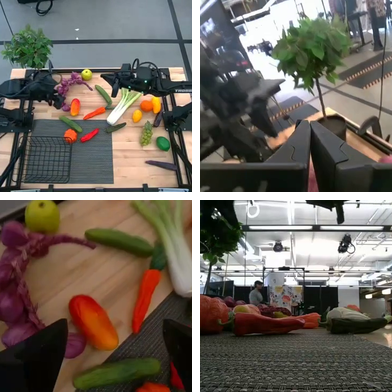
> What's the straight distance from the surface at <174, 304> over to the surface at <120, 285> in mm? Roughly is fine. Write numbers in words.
One hundred thirty-five millimetres
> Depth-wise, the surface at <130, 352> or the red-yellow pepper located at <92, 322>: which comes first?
The red-yellow pepper located at <92, 322>
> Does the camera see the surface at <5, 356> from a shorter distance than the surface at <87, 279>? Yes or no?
Yes
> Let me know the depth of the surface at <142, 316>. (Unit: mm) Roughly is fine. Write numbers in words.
Three hundred fifty-four millimetres
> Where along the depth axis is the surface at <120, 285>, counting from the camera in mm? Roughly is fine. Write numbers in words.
Three hundred eighty-five millimetres
